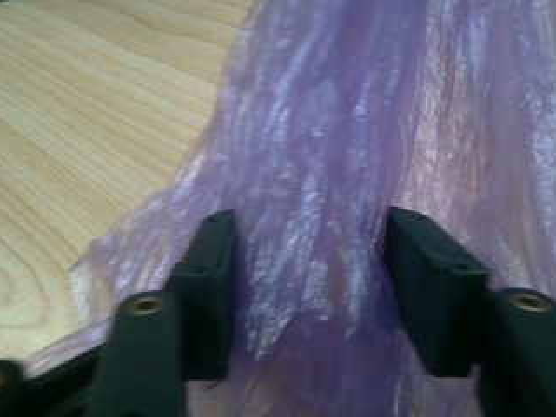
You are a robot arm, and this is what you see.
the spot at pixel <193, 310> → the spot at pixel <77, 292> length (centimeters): 5.6
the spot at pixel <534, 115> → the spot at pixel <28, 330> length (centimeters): 16.7
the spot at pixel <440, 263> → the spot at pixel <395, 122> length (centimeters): 6.2
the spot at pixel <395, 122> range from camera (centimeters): 11.9
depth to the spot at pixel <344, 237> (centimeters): 9.8
